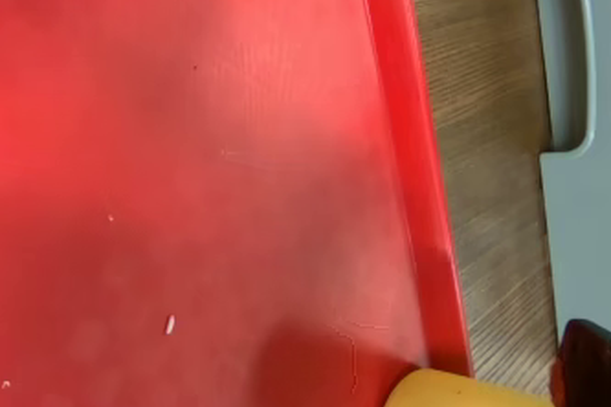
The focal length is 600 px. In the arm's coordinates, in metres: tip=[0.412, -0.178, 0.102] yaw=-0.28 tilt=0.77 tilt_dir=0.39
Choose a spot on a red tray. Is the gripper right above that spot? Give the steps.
Red tray: pixel (57, 112)
Spot straight below the gripper: (48, 242)
Offset right in the image ≈ 0.002 m
Offset up in the image ≈ 0.040 m
Image right, in the arm's axes = (cos(yaw), sin(yaw)) = (cos(-0.28), sin(-0.28)) = (0.961, -0.276)
Image up, in the arm's axes = (-sin(yaw), cos(yaw)) = (0.276, 0.961)
Move = offset right · image right + offset up · image up = 0.002 · (0.961, -0.276) + 0.040 · (0.276, 0.961) = (0.013, 0.038) m
Goal = tip + move = (0.412, -0.178) + (0.013, 0.038) = (0.425, -0.140) m
Distance to move = √(0.013² + 0.038²) = 0.040 m
Lined up (within 0.02 m)? 0.040 ≥ 0.02, so no
